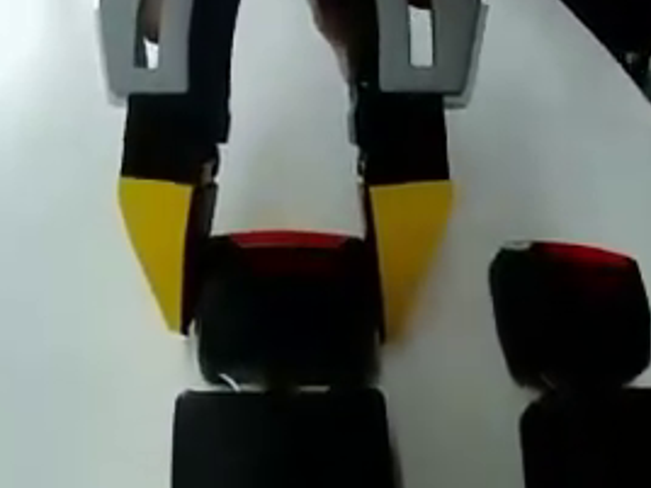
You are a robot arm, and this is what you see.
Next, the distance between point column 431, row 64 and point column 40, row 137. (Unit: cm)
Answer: 18.5cm
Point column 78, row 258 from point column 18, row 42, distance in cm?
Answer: 22.4cm
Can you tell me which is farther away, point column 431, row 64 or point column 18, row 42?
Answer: point column 18, row 42
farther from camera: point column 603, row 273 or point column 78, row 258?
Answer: point column 78, row 258
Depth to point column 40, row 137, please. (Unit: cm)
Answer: 21.9cm
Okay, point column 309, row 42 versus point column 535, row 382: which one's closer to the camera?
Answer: point column 535, row 382
